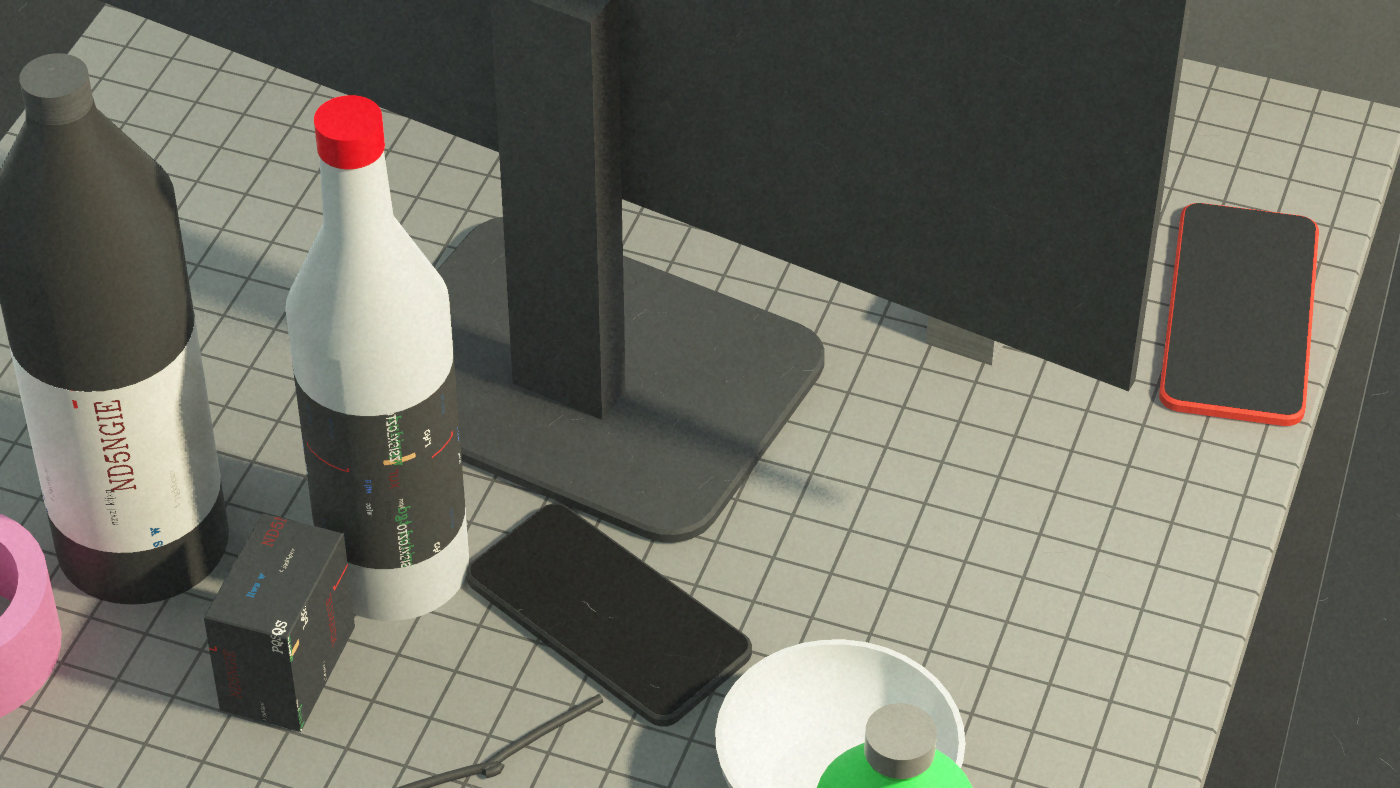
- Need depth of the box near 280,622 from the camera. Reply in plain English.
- About 1.5 metres from the camera.
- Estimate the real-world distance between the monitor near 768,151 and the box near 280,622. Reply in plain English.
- Around 0.3 metres.
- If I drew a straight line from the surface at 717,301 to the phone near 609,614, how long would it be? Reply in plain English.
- The distance is about 0.2 metres.
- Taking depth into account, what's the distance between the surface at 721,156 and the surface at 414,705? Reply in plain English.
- Estimated: 0.3 metres.
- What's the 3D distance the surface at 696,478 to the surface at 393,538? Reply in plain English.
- roughly 0.2 metres
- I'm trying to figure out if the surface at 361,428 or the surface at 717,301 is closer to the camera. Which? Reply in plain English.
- Closer: the surface at 361,428
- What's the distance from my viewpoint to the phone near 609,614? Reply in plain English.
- 1.6 metres, roughly.
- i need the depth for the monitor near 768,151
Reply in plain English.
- Estimated at 1.5 metres.
